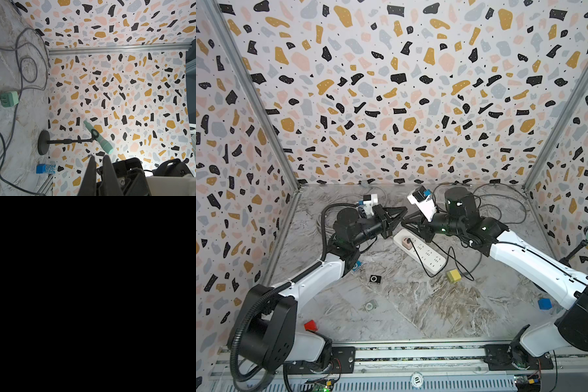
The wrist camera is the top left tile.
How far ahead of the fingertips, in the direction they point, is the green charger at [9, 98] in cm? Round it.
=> Around 25 cm forward.
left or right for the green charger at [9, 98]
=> Left, judging by the image.
